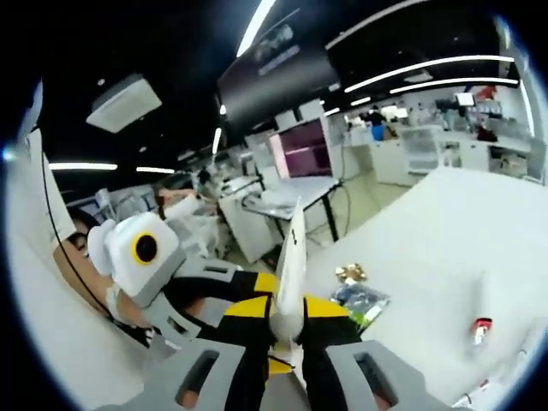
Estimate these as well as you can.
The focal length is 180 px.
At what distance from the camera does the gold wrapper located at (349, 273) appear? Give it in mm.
That's 390 millimetres.

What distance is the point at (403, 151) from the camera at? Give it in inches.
Around 65.8 inches.

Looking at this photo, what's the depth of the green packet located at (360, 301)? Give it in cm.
The green packet located at (360, 301) sits about 30.4 centimetres away.

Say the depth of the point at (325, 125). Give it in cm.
Somewhere near 56.0 centimetres.

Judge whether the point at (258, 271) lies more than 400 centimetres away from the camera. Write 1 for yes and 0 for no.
0

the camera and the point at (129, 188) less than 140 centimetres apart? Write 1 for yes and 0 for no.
0

